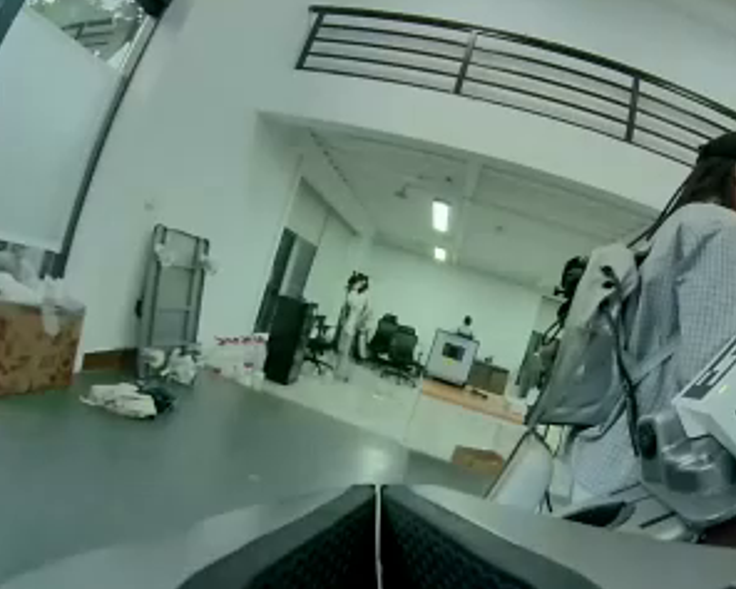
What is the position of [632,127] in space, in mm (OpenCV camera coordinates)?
(2140, -1363, 2528)

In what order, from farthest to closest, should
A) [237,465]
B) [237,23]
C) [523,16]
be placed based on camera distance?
[523,16] → [237,23] → [237,465]

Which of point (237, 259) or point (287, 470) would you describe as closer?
point (287, 470)

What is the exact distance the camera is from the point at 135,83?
2048 mm

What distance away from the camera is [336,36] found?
10.371 ft

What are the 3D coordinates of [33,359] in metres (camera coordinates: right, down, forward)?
(-1.730, 0.329, 1.563)

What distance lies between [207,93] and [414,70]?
1.713 meters

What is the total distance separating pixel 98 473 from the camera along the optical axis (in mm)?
1238

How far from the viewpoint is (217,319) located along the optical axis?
343.1 centimetres

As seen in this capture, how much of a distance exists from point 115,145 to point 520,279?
5.696 metres

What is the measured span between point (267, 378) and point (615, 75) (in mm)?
4617

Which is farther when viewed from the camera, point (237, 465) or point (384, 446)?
point (384, 446)

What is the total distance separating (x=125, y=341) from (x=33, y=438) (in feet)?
4.034

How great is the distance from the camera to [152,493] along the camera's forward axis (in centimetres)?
126.9

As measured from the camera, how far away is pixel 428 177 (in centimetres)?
410.0

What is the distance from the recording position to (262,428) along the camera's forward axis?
2292mm

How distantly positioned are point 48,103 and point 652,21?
15.794 feet

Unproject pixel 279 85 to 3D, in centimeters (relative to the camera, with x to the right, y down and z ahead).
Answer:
(-77.9, -183.9, 302.4)

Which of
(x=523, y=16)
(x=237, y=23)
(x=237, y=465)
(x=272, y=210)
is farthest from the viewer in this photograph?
(x=272, y=210)

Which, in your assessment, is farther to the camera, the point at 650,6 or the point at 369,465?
the point at 650,6

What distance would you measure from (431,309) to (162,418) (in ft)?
16.040

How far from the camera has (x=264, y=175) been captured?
3.572m

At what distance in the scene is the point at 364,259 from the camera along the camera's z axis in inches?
255.32
